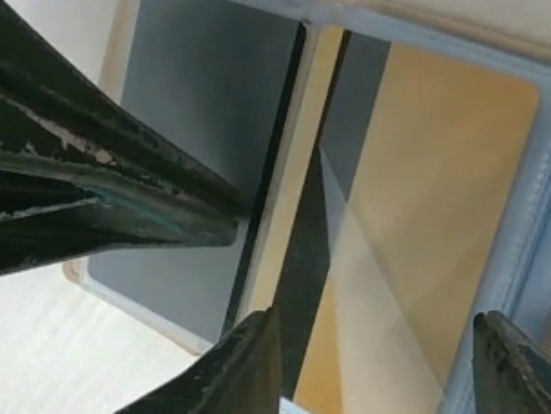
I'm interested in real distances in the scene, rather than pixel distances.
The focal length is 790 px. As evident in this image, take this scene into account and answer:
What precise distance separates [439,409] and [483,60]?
0.240 ft

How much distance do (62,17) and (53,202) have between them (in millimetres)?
104

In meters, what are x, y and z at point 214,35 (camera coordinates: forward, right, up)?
(0.205, -0.015, 0.043)

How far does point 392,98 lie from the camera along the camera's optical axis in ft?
0.552

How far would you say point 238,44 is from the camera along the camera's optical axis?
199mm

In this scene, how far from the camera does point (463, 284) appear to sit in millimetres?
158

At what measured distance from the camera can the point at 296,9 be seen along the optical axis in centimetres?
19.1

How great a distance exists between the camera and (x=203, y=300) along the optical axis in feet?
0.685

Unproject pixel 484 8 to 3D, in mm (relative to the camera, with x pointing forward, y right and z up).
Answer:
(163, 45, 42)

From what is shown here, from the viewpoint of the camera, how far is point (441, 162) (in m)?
0.161

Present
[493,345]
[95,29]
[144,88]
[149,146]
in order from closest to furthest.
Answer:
1. [493,345]
2. [149,146]
3. [144,88]
4. [95,29]

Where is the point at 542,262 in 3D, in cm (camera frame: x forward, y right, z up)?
(14.8, 5.3, -1.1)

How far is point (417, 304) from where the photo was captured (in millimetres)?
165

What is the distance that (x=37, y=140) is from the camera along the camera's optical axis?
0.496ft

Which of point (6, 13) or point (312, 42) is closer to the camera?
point (6, 13)

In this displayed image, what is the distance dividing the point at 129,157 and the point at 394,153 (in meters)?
0.055

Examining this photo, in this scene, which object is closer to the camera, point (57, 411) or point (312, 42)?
point (312, 42)

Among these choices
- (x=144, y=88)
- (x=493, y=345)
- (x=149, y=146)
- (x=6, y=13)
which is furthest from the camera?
(x=144, y=88)

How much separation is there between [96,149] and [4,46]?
0.083 ft

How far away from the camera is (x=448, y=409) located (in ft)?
0.527

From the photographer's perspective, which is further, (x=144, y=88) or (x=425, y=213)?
(x=144, y=88)

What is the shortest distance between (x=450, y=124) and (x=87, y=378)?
0.150 m
